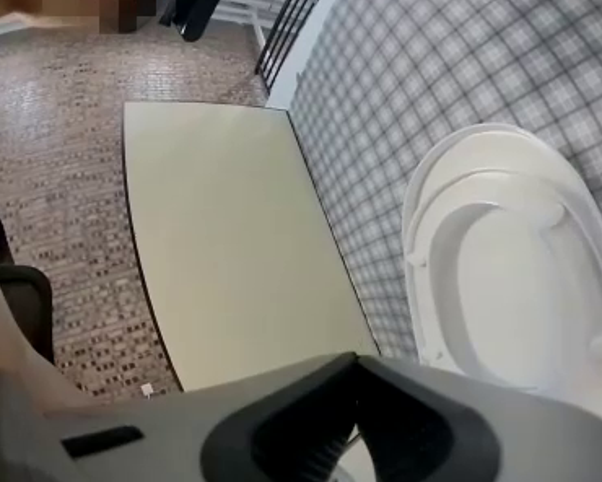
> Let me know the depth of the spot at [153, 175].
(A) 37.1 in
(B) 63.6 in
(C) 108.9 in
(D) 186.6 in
A
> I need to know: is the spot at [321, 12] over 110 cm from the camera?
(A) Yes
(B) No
A
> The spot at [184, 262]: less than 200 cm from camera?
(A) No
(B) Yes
B
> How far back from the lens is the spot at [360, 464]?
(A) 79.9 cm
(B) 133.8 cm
A
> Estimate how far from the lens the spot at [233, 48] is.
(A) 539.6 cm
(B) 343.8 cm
B
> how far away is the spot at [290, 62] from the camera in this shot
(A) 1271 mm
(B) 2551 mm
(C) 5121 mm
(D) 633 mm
B
